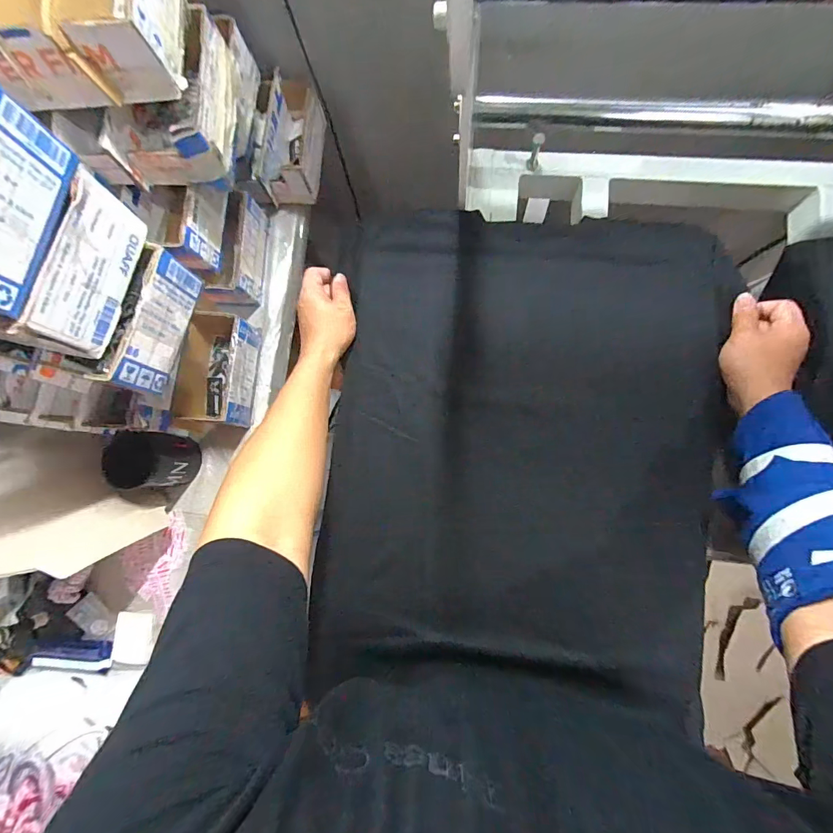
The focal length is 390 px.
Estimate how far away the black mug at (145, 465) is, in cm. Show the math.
Opposite edges: (101, 461), (202, 461)
True size ≈ 14.6 cm
Apparent size = 202 - 101 = 101 px
Distance = focal length × true size / apparent size = 390 × 14.6 / 101 = 56.4 cm
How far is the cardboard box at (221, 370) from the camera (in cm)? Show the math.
Opposite edges: (225, 314), (210, 422)
True size ≈ 16.3 cm
Apparent size = √((225 - 210)² + (422 - 314)²) = 109 px
Distance = focal length × true size / apparent size = 390 × 16.3 / 109 = 58.3 cm
